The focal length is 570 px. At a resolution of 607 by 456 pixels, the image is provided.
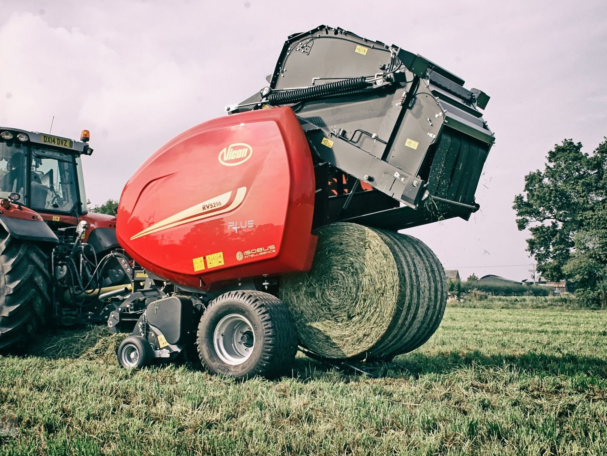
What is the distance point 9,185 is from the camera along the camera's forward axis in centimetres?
694

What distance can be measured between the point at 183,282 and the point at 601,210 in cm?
3121

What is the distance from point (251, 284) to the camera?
5.72 metres

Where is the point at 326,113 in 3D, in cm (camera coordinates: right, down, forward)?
(23, -117, 584)

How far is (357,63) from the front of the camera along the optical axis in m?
5.75

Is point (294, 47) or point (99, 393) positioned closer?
point (99, 393)

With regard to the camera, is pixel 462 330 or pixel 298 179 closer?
pixel 298 179

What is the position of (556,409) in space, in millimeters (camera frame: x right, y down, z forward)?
(1763, 1259, 4015)

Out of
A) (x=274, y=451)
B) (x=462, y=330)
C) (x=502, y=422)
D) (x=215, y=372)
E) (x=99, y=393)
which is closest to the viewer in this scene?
(x=274, y=451)

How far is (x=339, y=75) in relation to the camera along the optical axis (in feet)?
19.2

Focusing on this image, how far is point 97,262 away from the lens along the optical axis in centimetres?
731

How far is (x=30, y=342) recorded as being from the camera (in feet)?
21.0

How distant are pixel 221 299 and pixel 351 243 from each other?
1.35 m

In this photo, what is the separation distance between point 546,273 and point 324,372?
3151cm

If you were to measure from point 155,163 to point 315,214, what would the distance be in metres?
1.85

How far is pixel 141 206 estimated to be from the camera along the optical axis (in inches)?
243

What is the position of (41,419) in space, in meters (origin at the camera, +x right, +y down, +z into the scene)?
(-1.59, 1.16, 3.47)

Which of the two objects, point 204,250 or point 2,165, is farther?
point 2,165

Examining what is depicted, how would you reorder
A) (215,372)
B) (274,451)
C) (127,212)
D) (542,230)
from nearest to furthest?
(274,451)
(215,372)
(127,212)
(542,230)

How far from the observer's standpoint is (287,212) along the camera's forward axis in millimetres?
5210

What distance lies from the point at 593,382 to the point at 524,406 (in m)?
1.33

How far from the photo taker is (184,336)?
5680 millimetres

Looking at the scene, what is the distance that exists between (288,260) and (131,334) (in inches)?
77.6
